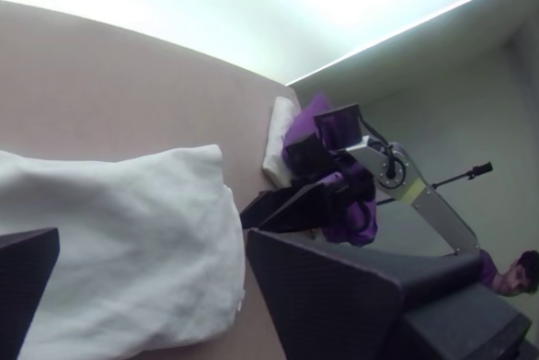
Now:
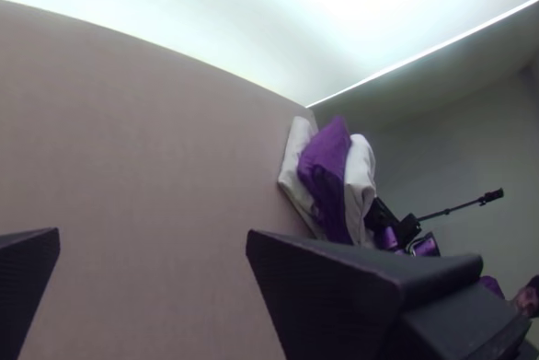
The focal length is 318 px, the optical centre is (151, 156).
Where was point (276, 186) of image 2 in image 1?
[261, 172]
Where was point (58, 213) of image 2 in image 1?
[25, 226]
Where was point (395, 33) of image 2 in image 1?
[377, 8]
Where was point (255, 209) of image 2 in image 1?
[240, 198]
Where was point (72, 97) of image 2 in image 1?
[33, 95]
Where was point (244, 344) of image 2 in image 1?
[237, 342]
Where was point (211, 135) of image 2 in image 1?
[188, 124]
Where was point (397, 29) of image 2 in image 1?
[380, 3]
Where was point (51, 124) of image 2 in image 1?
[12, 128]
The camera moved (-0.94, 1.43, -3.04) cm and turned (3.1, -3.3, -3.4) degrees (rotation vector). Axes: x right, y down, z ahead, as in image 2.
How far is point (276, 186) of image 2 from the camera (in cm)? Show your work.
Same point in image 1: (261, 172)
Lens distortion: too large to triangulate
Depth by eye ~ 54.5 cm
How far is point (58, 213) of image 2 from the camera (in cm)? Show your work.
Same point in image 1: (25, 226)
Lens distortion: too large to triangulate
Depth by eye ~ 28.4 cm
